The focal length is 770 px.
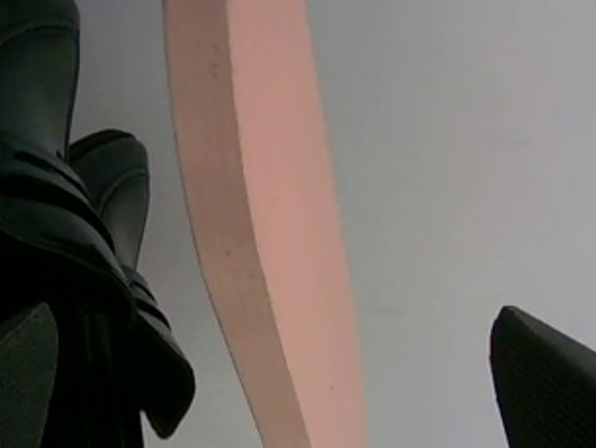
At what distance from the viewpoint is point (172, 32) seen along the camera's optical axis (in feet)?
0.558

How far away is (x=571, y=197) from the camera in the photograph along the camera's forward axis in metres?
0.526

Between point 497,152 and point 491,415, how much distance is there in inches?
8.48

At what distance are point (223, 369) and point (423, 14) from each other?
30.4 centimetres

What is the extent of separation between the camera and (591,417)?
0.337ft

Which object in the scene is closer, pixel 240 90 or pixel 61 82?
pixel 240 90

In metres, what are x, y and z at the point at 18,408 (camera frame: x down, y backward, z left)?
(0.030, -0.125, 0.046)

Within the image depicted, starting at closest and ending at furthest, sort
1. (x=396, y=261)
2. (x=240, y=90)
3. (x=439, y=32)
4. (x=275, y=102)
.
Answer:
(x=240, y=90), (x=275, y=102), (x=439, y=32), (x=396, y=261)

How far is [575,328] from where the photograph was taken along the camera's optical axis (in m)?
0.565

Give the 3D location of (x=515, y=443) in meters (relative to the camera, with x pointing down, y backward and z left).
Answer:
(0.039, -0.137, -0.039)

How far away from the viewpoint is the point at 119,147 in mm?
431

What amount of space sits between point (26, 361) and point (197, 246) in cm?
6.3

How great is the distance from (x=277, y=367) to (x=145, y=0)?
34.3 cm

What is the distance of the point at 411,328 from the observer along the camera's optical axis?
57.2cm

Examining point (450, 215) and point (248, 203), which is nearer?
point (248, 203)

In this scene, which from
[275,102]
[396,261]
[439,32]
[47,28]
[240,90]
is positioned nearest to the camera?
[240,90]

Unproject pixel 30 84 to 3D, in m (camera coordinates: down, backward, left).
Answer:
(-0.056, -0.307, 0.108)

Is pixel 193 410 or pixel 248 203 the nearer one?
pixel 248 203

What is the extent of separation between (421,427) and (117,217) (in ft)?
1.088

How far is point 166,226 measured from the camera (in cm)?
54.6

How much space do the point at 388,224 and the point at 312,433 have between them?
1.024 feet

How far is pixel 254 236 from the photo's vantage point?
0.181 m

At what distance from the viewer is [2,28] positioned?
30.8 cm
